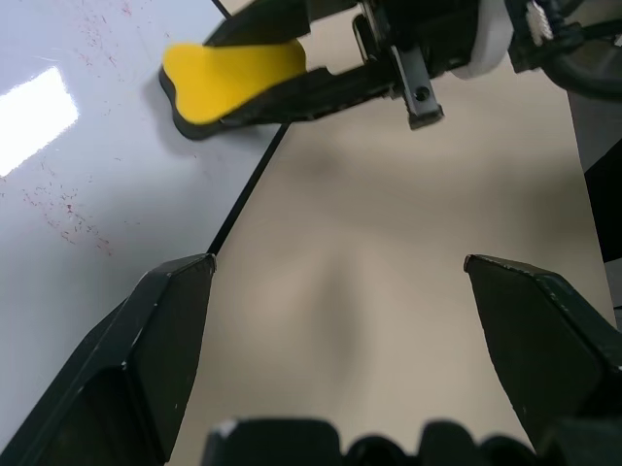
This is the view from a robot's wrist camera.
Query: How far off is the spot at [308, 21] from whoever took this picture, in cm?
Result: Its depth is about 16.5 centimeters.
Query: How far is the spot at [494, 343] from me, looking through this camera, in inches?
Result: Approximately 3.5 inches.
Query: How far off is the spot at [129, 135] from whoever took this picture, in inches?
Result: 5.9 inches, roughly.
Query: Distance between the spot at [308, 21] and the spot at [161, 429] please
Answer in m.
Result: Close to 0.162 meters.
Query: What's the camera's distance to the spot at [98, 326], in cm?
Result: Close to 6.6 centimeters.
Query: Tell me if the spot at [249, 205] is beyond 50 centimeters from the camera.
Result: no
